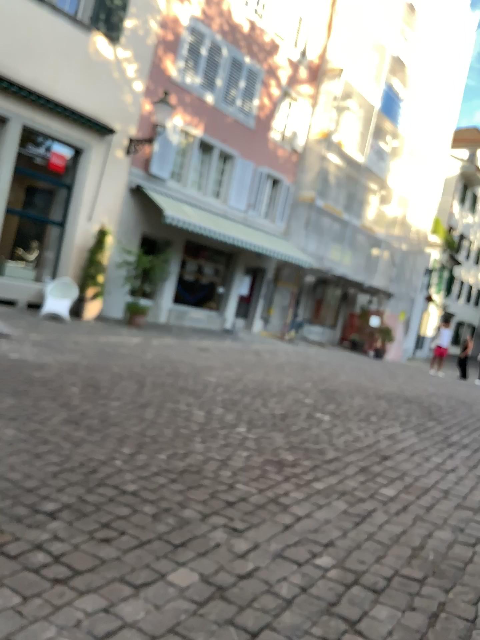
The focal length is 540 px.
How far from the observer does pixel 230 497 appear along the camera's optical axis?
3.26 meters

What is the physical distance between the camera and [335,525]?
3.06 metres

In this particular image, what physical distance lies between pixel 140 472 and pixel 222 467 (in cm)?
64

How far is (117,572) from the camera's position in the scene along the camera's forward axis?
2236 millimetres

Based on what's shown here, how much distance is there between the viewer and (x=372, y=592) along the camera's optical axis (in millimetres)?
2377

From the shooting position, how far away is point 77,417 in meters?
4.52

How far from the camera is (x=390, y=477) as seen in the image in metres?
4.15

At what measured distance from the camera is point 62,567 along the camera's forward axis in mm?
2223

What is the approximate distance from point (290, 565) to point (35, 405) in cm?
301

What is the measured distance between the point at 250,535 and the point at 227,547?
8.1 inches

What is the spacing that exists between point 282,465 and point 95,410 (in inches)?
71.5

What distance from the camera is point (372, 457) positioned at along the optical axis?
468 centimetres

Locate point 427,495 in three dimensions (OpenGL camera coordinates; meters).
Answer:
(1.33, -1.29, -3.84)

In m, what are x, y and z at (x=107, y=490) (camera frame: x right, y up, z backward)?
(-0.74, -1.00, -3.07)

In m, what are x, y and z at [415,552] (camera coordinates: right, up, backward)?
(0.92, -1.26, -2.85)

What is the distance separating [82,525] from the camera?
261cm
